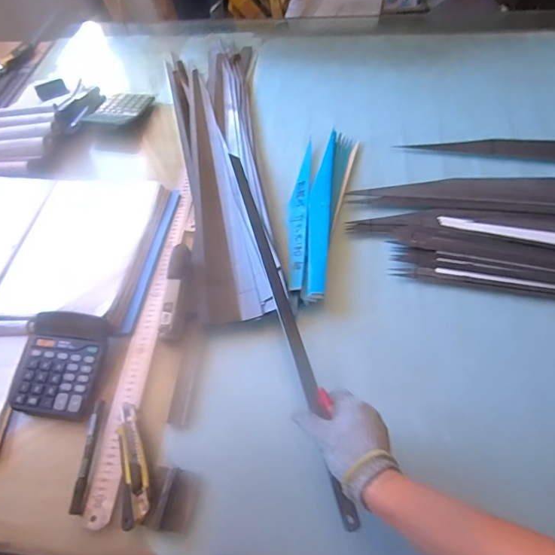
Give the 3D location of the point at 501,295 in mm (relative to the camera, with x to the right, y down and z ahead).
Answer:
(355, 28, 685)

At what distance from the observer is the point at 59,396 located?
1.989 ft

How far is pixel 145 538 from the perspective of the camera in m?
0.531

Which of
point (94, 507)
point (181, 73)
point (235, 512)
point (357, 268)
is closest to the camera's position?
point (94, 507)

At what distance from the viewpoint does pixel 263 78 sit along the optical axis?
105.3cm

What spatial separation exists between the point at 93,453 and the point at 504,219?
29.31 inches

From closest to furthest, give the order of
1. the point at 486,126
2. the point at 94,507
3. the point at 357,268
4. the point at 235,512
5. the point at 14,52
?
the point at 94,507, the point at 235,512, the point at 357,268, the point at 486,126, the point at 14,52

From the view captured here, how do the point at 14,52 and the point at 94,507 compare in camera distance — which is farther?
the point at 14,52

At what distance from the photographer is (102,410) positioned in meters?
0.603

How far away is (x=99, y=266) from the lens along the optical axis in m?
0.837

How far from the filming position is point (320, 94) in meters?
0.997

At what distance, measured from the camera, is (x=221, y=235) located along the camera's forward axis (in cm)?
74.6

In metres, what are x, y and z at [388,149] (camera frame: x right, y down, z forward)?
(0.226, -0.262, 0.875)

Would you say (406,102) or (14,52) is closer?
(406,102)

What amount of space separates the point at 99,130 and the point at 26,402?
62.9 centimetres

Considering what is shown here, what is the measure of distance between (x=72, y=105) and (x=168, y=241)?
48.8 cm

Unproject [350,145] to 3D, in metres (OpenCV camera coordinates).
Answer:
(0.149, -0.270, 0.876)

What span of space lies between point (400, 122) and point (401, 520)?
775 mm

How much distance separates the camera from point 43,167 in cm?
90.9

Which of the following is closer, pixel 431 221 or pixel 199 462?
pixel 199 462

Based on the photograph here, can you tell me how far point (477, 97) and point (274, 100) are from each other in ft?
1.473

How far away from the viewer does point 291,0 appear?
7.058 ft

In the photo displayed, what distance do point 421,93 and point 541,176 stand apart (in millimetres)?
312
